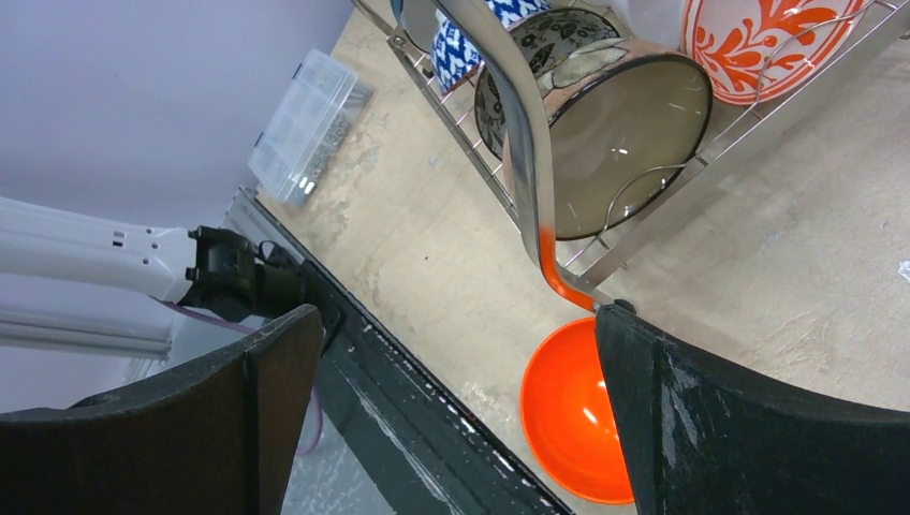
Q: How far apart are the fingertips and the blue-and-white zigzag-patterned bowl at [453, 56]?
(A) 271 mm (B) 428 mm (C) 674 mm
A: A
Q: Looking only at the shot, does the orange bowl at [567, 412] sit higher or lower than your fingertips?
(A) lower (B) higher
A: A
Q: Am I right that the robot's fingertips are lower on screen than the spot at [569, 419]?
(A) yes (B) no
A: B
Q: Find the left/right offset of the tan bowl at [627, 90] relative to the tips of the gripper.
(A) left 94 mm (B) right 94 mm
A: B
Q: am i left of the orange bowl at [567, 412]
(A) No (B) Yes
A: B
